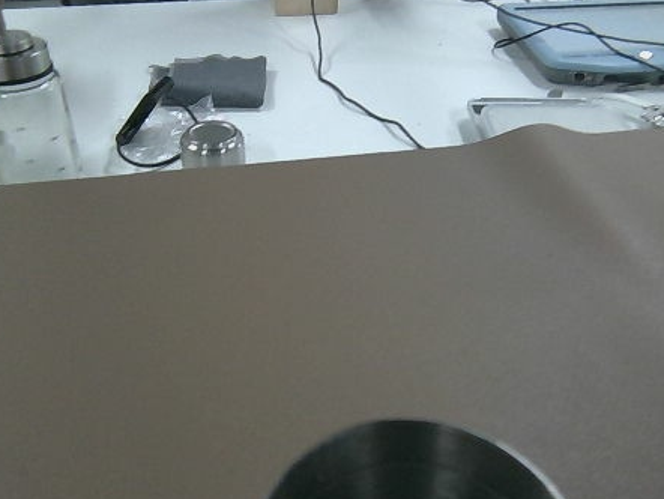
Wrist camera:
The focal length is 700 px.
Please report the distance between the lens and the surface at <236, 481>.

Around 279 millimetres.

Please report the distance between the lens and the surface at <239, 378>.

Around 322 millimetres.

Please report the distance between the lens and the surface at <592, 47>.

Around 873 millimetres.

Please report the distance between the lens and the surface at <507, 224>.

Around 427 millimetres.

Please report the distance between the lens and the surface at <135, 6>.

Around 1044 millimetres.

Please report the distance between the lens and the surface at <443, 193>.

Around 454 millimetres.

